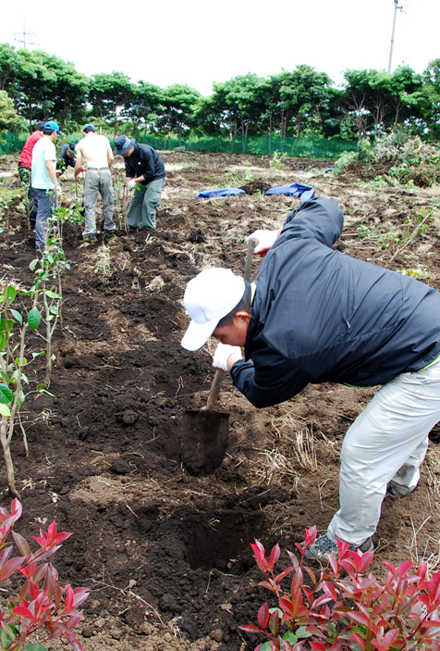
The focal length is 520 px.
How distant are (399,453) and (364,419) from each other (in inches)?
8.8

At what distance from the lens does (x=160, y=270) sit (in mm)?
5749

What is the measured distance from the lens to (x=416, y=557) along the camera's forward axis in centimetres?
232

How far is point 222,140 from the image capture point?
1109 inches

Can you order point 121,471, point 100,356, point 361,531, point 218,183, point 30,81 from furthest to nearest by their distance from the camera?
point 30,81
point 218,183
point 100,356
point 121,471
point 361,531

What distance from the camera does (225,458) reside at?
3.03 metres

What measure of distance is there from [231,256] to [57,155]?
106 inches

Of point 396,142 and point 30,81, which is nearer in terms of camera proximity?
point 396,142

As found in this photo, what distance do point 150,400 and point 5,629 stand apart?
2.21m

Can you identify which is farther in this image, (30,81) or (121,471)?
(30,81)

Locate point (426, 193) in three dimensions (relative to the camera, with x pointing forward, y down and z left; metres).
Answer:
(11.94, -3.03, -4.74)

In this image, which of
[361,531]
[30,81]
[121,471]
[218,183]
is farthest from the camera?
[30,81]

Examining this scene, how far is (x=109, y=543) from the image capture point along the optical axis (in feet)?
7.72

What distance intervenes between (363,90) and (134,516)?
29333mm

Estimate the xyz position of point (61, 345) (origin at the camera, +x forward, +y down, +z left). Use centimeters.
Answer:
(398, 16, 122)

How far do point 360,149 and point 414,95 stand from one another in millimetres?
12519

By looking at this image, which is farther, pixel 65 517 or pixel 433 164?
pixel 433 164

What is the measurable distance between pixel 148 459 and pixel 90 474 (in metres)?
0.34

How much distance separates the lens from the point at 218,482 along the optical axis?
9.40 feet

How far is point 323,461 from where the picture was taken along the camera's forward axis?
9.80ft

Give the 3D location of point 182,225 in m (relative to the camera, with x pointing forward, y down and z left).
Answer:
(7.61, -1.46, 0.55)

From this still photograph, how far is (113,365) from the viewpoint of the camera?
3.82m

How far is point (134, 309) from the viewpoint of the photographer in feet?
15.7
